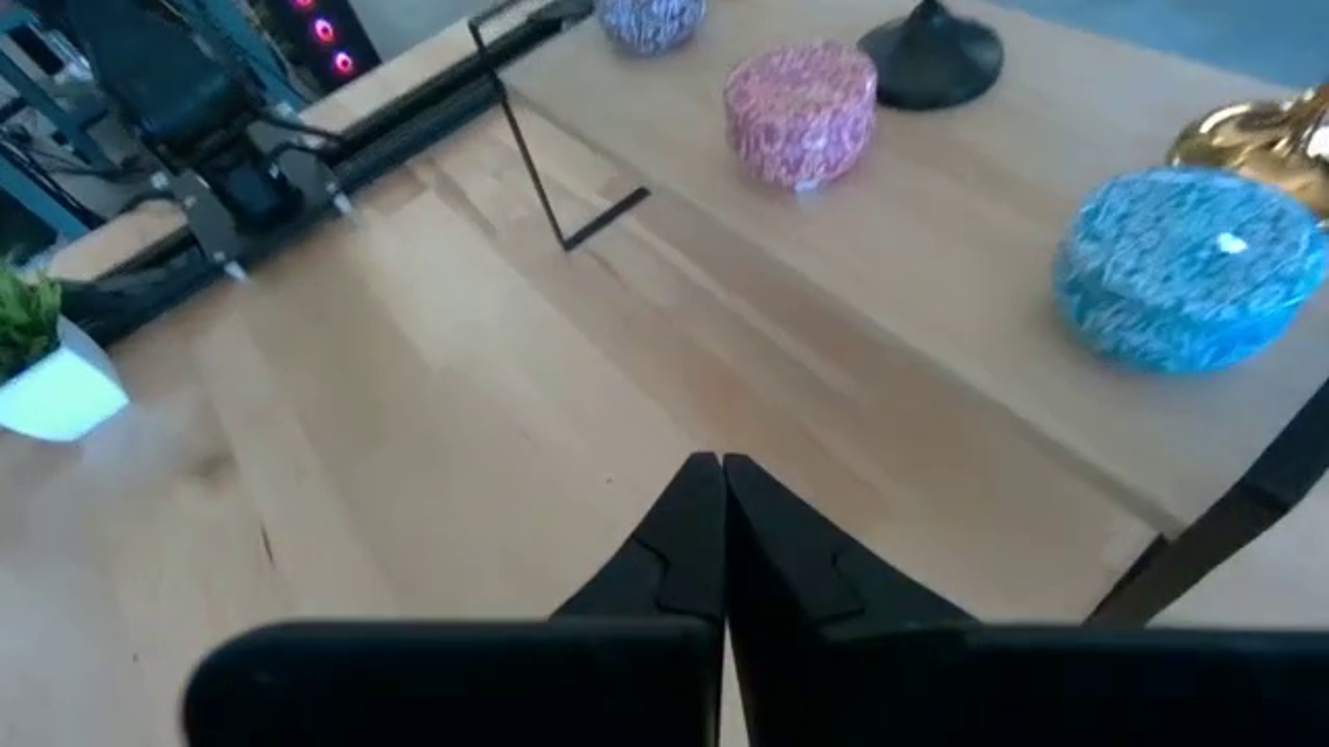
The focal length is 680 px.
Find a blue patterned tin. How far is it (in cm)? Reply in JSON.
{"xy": [1188, 270], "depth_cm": 18.8}
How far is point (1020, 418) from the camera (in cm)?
21.5
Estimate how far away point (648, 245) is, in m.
0.50
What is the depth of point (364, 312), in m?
0.52
